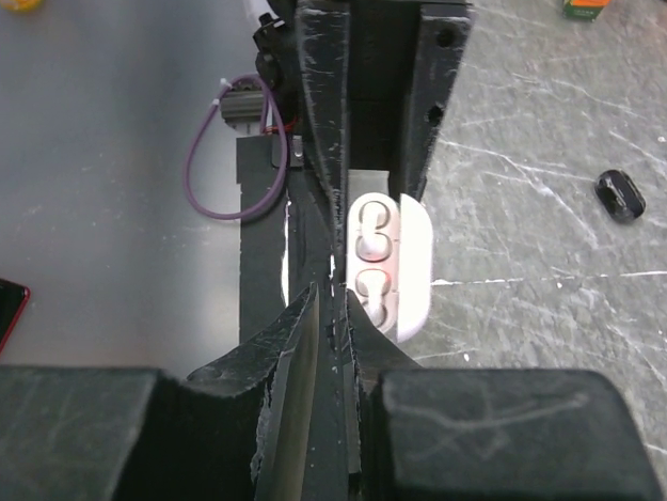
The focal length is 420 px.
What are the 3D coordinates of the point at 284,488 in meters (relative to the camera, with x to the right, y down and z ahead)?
(-0.010, 0.048, 0.085)

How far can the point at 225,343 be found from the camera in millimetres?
471

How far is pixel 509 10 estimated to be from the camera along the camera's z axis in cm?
60.6

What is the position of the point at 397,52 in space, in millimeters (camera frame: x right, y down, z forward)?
(30, -92, 194)

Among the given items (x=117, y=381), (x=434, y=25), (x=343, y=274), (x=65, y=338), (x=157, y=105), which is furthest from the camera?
(x=157, y=105)

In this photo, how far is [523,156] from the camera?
535 mm

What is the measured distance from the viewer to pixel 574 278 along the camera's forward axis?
1.603ft

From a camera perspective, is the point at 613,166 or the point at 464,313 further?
the point at 613,166

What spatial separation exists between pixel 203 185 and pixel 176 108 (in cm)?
12.3

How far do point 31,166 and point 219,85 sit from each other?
0.860 ft

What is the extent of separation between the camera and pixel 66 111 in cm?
56.6

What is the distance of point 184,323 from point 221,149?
0.223m

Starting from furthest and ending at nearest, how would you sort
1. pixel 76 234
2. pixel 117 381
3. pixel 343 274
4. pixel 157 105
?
pixel 157 105, pixel 76 234, pixel 343 274, pixel 117 381

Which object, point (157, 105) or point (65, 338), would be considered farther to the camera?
point (157, 105)

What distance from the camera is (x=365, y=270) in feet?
0.636

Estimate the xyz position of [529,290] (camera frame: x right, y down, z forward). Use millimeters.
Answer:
(230, 46, 485)

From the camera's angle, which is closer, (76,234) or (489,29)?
(76,234)

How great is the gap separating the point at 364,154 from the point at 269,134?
33.0 centimetres

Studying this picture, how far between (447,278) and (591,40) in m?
0.423

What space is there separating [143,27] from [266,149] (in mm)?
279

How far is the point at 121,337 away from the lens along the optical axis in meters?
0.476

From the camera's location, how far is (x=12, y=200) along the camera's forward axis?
52.9 cm

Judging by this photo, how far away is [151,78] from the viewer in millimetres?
578
